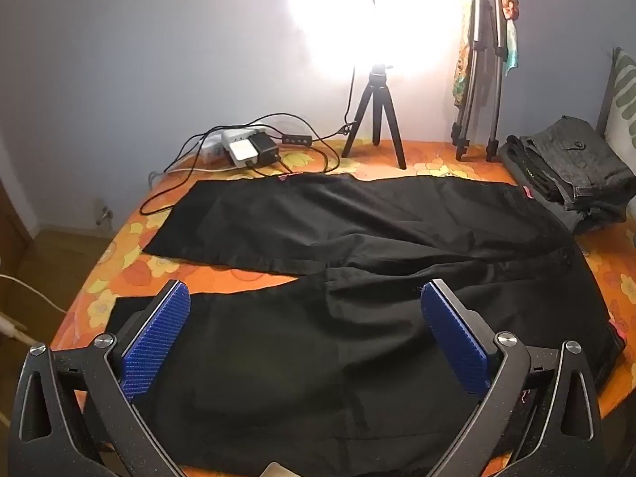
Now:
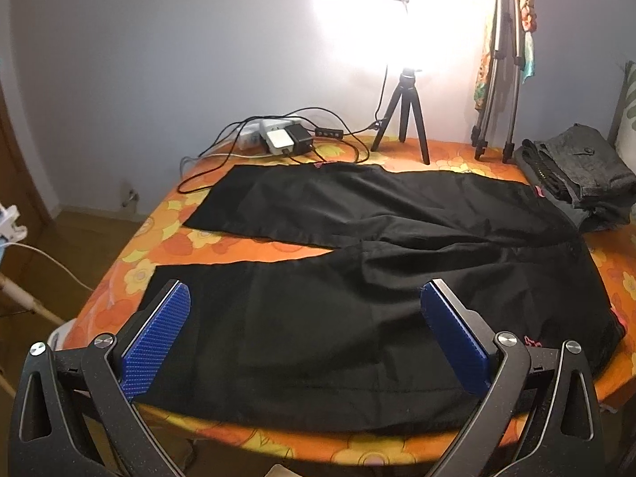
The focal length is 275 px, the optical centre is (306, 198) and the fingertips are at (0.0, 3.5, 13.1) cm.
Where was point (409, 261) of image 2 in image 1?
[380, 289]
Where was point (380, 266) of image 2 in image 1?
[347, 297]
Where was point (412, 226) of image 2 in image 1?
[383, 247]
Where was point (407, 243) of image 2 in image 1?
[378, 268]
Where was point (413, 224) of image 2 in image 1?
[385, 244]
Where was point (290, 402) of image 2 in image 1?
[251, 448]
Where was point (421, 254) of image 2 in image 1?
[394, 280]
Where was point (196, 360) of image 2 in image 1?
[155, 401]
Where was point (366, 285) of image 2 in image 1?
[332, 320]
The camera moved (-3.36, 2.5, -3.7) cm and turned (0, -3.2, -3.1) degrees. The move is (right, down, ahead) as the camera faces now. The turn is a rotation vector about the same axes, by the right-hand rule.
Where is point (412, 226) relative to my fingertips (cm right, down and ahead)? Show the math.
Same point in image 1: (383, 247)
Lens distortion: small
Without the rotation = (383, 247) rotated by (0, 3.2, 3.1) degrees = (397, 252)
Disparity in y = 252 − 226 = 26 px
Pixels from centre = 252 − 198 = 54 px
Depth = (focal length × move down − pixels from centre × move ahead) ÷ disparity = (275 × 2.5 − 54 × (-3.7)) ÷ 26 = (687.5 − (-199.8)) ÷ 26 = 887.3 ÷ 26 = 34.1 cm
Right of the camera ≈ 14.0 cm
Down from the camera ≈ 3.7 cm
Offset = (right, down, depth) − fingertips = (14.0, 3.7, 34.1) − (0.0, 3.5, 13.1) = (14.0, 0.2, 21.0) cm
Between the fingers? no
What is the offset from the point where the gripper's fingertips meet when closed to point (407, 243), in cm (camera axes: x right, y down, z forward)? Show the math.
Same point in image 1: (378, 268)
Lens distortion: small
Without the rotation = (378, 268) rotated by (0, 3.2, 3.1) degrees = (391, 273)
Disparity in y = 273 − 243 = 30 px
Pixels from centre = 273 − 198 = 75 px
Depth = (focal length × move down − pixels from centre × move ahead) ÷ disparity = (275 × 2.5 − 75 × (-3.7)) ÷ 30 = (687.5 − (-277.5)) ÷ 30 = 965 ÷ 30 = 32.2 cm
Right of the camera ≈ 12.6 cm
Down from the camera ≈ 5.5 cm
Offset = (right, down, depth) − fingertips = (12.6, 5.5, 32.2) − (0.0, 3.5, 13.1) = (12.6, 2.0, 19.1) cm
Between the fingers? no
